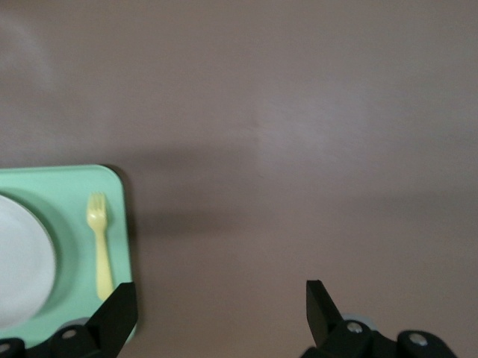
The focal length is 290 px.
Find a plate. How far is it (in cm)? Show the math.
Pixel: (27, 253)
Edge pixels: (27, 210), (27, 320)
Apparent span = 320 - 210 = 110 px
Actual span ≈ 16.0 cm
Depth = focal length * actual span / apparent span = 290 * 16.0 / 110 = 42.2 cm
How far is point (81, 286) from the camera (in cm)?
41.6
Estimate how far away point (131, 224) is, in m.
0.409
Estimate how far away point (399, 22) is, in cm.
38.2
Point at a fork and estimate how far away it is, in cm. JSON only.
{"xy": [97, 220], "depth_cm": 39.8}
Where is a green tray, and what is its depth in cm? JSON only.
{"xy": [55, 193], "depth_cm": 39.9}
